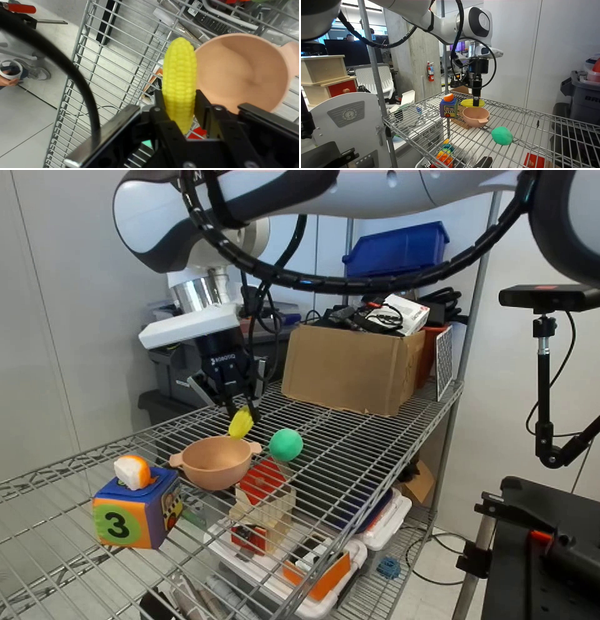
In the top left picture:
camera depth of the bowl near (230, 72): 0.255 meters
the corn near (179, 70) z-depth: 0.146 meters
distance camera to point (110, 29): 1.022 meters
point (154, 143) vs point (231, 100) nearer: Point (154, 143)
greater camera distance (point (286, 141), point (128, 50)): Point (128, 50)
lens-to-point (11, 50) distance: 1.216 meters
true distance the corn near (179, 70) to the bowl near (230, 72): 0.146 meters
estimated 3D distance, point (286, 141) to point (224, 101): 0.178 meters
